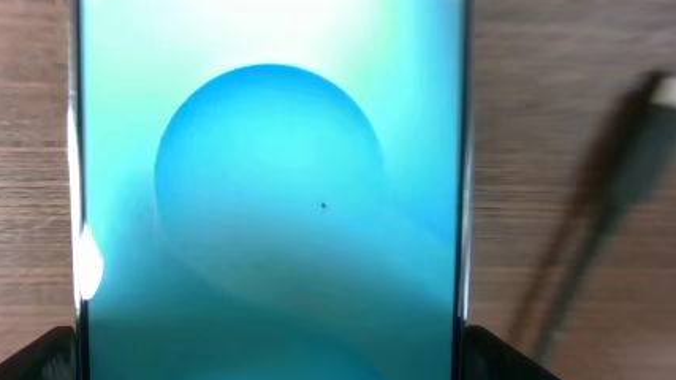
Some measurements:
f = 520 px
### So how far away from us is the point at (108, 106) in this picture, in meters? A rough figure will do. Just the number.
0.08

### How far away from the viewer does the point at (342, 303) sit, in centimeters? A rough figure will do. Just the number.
9

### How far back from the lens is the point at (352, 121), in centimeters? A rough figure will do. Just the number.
9

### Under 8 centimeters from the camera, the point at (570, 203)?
no

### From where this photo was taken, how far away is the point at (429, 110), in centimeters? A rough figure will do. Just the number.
9

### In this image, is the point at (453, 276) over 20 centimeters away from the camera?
no

